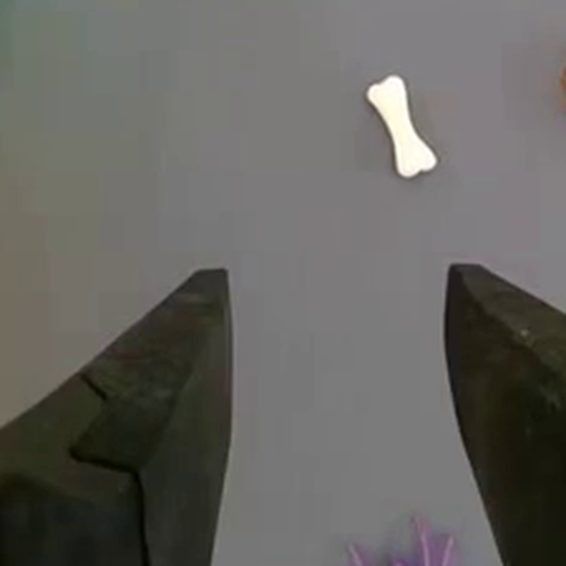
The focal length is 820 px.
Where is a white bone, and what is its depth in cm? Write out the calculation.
Location: (401, 127)
Opposite edges: (381, 82), (419, 172)
Size in the image = √((419 − 381)² + (172 − 82)²) = 98 px
Physical size ≈ 2.5 cm
Depth = focal length × physical size / size in the image = 820 × 2.5 / 98 = 20.9 cm
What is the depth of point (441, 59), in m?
0.210
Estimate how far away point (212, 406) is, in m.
0.081
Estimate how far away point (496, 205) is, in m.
0.205
